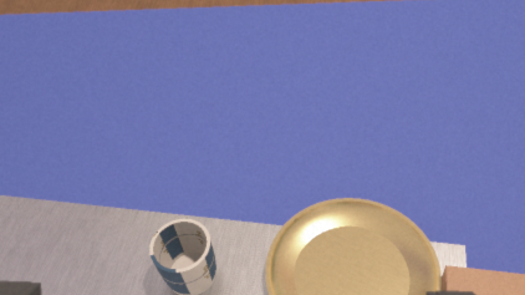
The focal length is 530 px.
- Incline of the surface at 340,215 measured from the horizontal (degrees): 21
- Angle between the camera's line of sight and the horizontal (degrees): 49
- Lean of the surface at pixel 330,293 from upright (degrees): 90
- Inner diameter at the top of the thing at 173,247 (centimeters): 4.2
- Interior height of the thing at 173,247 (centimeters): 4.5
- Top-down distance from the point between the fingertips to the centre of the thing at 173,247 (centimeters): 17.5
